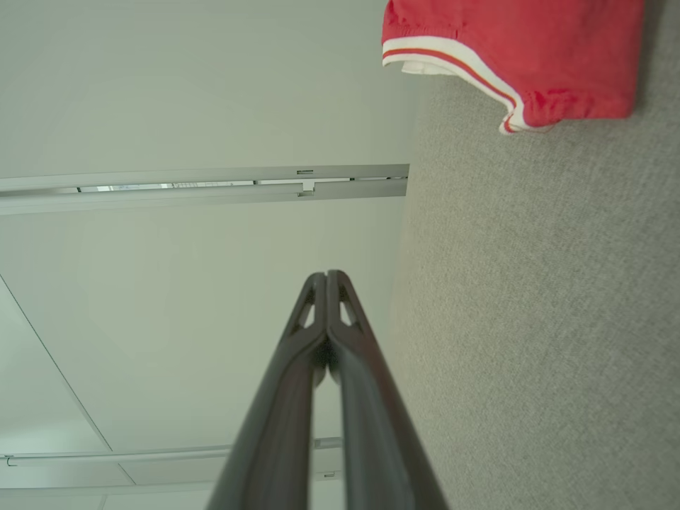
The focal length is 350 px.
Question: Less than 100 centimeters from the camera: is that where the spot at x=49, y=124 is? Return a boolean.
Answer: True

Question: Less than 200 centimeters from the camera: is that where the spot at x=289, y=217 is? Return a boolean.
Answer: True

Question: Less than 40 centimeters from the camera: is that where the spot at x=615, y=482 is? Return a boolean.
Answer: True

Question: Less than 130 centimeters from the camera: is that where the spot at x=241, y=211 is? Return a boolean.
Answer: True

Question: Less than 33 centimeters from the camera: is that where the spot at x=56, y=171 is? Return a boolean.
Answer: False

